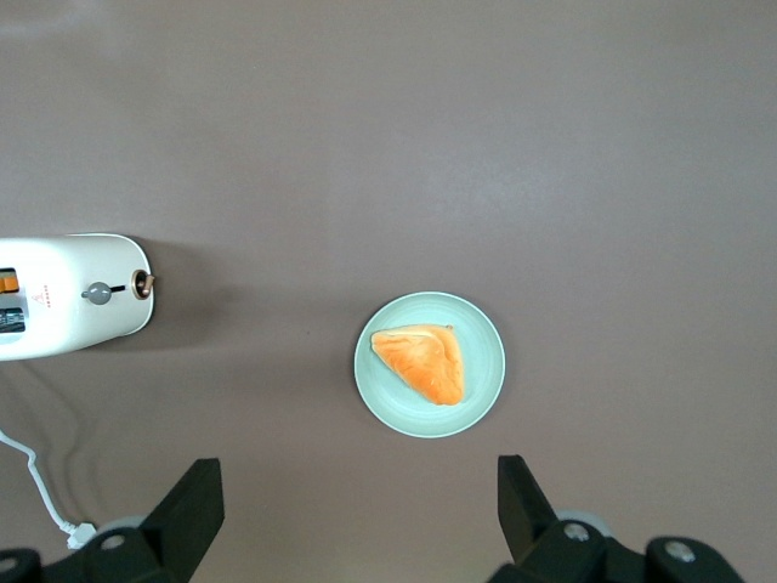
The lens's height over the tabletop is 63.2cm.
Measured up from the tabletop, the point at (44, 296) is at 16.1cm.
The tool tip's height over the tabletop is 48.4cm.
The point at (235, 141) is 0.0cm above the tabletop.
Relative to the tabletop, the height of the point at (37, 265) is 16.0cm.
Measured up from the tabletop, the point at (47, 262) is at 15.8cm.
